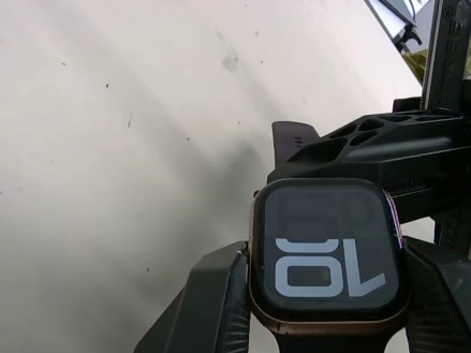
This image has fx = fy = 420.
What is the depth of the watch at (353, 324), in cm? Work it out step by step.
Actual span ~ 2.9 cm
Opposite edges: (263, 324), (403, 324)
Span in pixels = 403 - 263 = 140 px
Distance = focal length * actual span / span in pixels = 420 * 2.9 / 140 = 8.7 cm
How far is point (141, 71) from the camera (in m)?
0.182
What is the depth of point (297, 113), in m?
0.275
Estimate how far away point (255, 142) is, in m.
0.225
